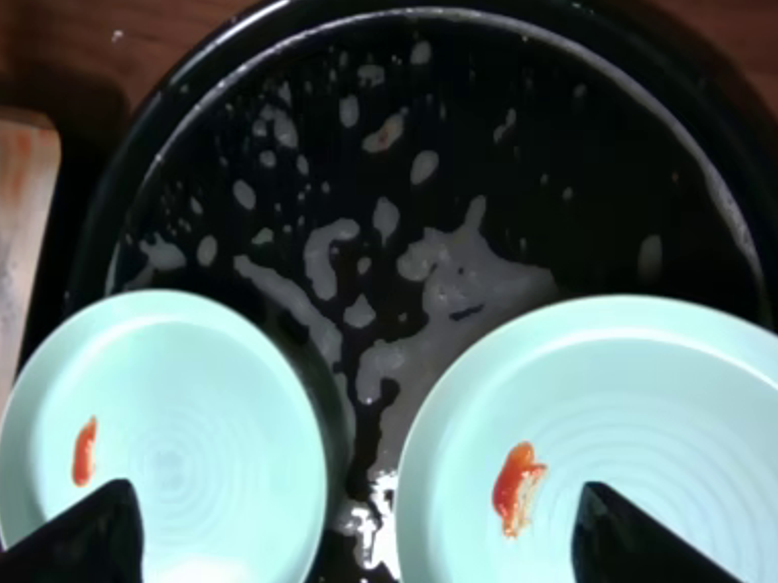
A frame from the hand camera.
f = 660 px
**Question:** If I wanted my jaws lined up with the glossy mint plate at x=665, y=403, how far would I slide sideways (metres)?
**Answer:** Right: 0.118 m

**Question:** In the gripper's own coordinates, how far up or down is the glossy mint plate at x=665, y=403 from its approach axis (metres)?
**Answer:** Down: 0.068 m

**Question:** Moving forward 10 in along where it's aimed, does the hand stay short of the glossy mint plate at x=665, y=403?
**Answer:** Nope

